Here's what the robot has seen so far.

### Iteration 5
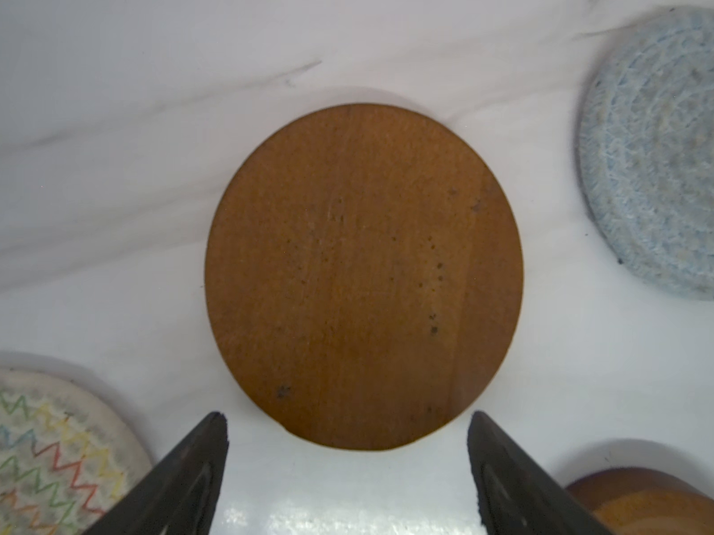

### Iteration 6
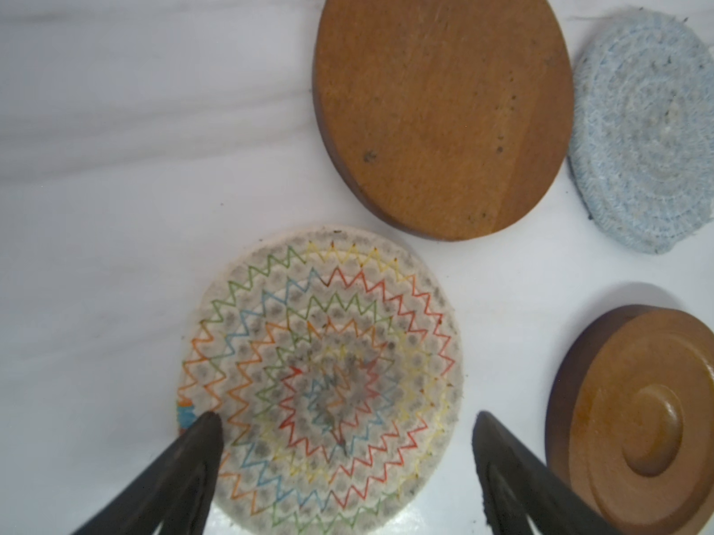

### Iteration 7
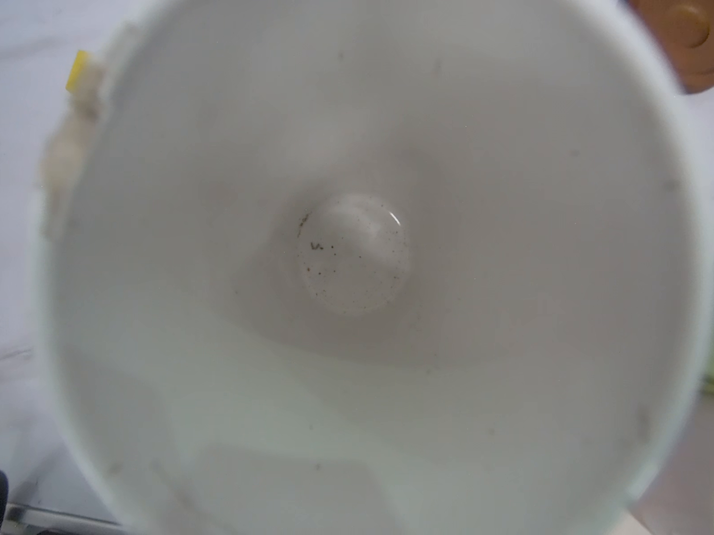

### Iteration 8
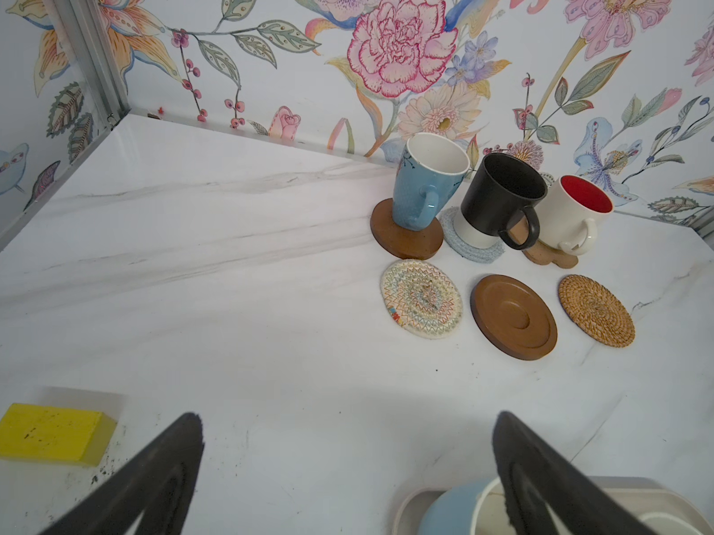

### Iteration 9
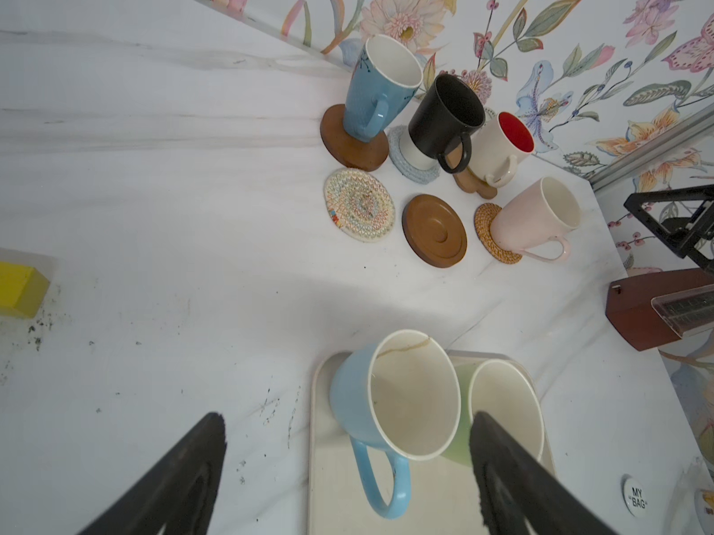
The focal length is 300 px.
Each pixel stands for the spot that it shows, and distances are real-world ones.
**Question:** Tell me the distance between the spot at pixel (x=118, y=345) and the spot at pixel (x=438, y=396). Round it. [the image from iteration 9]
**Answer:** around 26 cm

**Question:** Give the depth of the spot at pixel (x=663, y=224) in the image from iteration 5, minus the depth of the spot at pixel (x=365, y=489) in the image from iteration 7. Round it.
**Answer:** 5 cm

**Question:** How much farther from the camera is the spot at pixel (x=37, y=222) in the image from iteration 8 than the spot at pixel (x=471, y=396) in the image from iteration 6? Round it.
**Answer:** 19 cm

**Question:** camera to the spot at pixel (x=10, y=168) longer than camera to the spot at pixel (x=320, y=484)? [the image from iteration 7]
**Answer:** yes

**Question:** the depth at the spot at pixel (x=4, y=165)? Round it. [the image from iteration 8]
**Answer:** around 34 cm

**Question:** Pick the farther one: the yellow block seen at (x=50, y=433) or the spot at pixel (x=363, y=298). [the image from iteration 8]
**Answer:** the spot at pixel (x=363, y=298)

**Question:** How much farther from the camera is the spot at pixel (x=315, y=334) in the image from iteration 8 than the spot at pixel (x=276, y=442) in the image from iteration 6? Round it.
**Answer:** 22 cm

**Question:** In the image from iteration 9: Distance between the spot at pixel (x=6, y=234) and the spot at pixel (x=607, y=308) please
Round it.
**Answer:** around 83 cm

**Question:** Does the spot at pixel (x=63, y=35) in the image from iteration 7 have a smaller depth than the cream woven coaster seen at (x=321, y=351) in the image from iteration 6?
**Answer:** no

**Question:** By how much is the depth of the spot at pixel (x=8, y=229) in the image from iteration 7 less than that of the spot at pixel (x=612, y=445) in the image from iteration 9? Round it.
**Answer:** 24 cm

